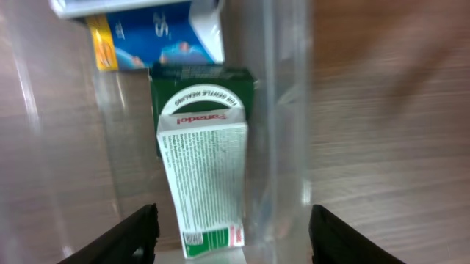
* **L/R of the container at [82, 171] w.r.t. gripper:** left
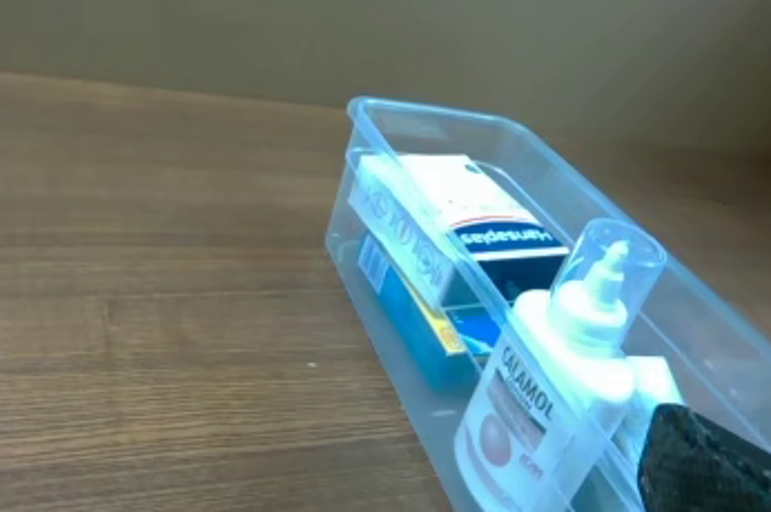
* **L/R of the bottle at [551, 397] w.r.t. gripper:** right
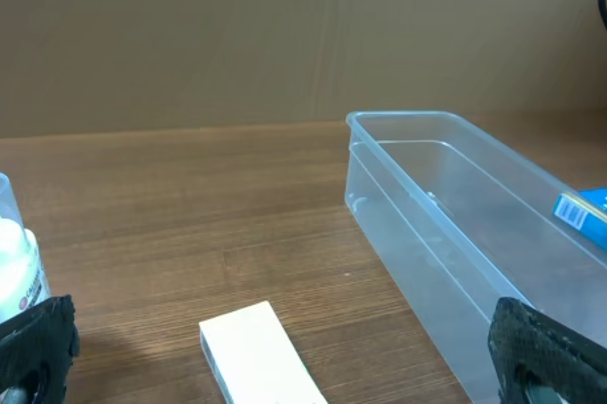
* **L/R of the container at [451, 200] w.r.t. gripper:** right
